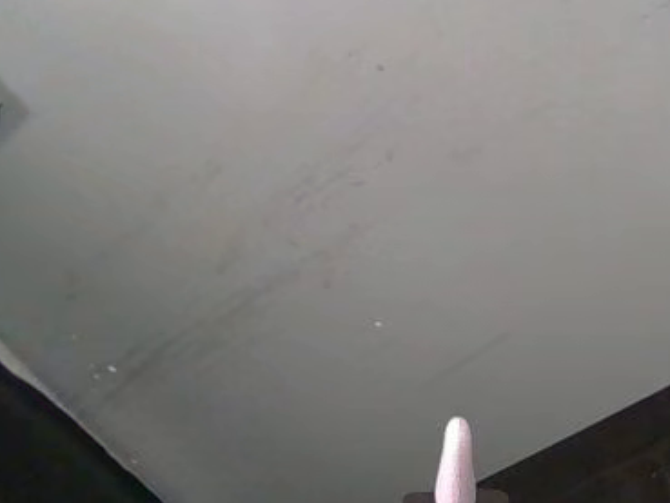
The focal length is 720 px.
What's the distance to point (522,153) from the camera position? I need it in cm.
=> 67.5
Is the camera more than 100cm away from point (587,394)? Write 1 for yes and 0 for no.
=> 0
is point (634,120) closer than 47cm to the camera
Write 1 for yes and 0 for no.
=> 0
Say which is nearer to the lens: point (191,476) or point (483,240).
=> point (483,240)
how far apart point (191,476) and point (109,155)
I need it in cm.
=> 43.2
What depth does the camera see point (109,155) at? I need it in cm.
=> 79.3
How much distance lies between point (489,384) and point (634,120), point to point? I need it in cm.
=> 32.5
